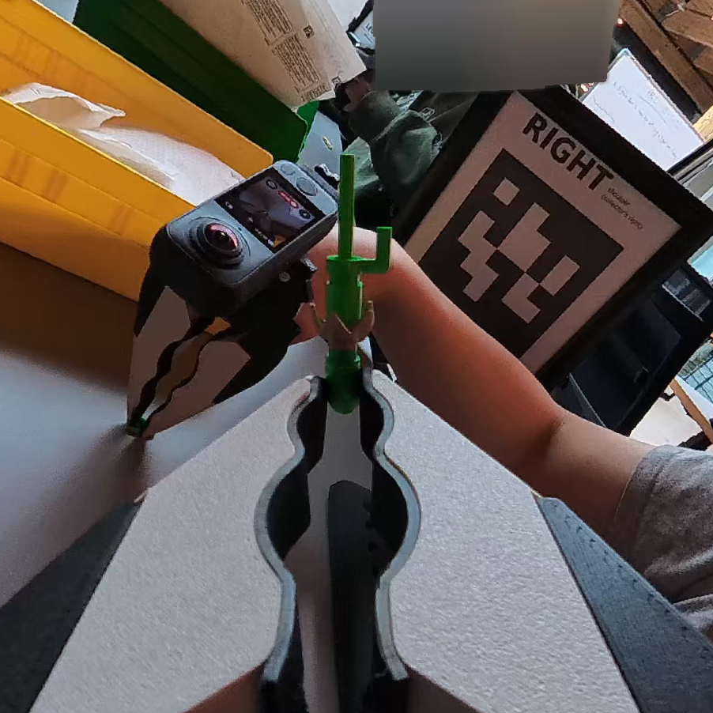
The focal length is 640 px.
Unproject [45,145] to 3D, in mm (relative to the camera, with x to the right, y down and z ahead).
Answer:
(-199, -129, 428)

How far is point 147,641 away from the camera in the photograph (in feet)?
0.230

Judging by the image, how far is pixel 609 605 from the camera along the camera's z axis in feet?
0.246

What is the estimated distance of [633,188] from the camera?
2.006 ft

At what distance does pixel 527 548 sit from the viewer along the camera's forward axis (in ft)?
0.275

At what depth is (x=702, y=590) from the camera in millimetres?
403

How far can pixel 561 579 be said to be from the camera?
7.9 centimetres

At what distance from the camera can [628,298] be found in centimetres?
63.9

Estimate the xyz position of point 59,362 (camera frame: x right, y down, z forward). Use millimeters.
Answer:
(-195, 9, 420)

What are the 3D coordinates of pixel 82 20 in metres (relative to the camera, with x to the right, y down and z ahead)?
(-0.304, -0.360, 0.761)

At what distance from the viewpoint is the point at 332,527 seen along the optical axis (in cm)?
46.4

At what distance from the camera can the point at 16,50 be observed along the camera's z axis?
0.566 meters
